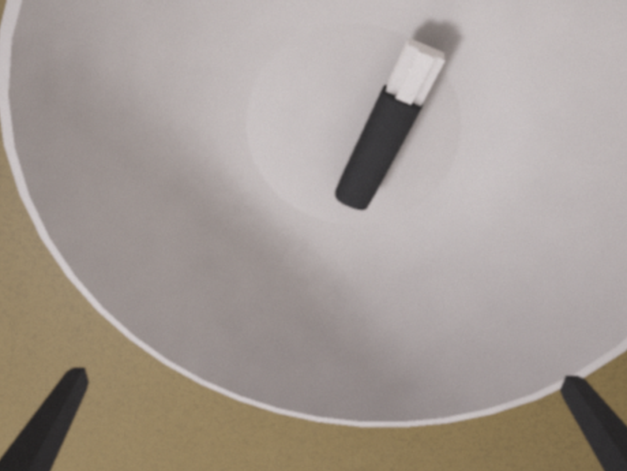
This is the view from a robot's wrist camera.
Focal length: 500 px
<question>which direction should the robot hand go, and how much, to face the plug straight on</question>
<answer>To point right at the plug, I need to shift 2.4 centimeters to the right and 1.8 centimeters up.</answer>
<question>Across and up/down, how far is point (492, 145) from where the TCP is pointing?</question>
<answer>In the plane normal to the approach direction, the tool must move to align with point (492, 145) by 6.0 centimeters to the right and 0.9 centimeters up.</answer>
<question>Gripper needs to face point (378, 406). What's the shift across and up/down?</question>
<answer>Getting the TCP in line with point (378, 406) takes 2.7 centimeters to the right and 8.3 centimeters down.</answer>
<question>Is the gripper to the left of the bowl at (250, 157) in the image?</question>
<answer>No</answer>
<question>So how far away from us is the bowl in this picture?</question>
<answer>The distance from the camera to the bowl is 19.0 centimeters.</answer>
<question>Tell the distance of the fingers tips to point (184, 335).</question>
<answer>Point (184, 335) is located 11.6 centimeters from the end effector's fingertips.</answer>
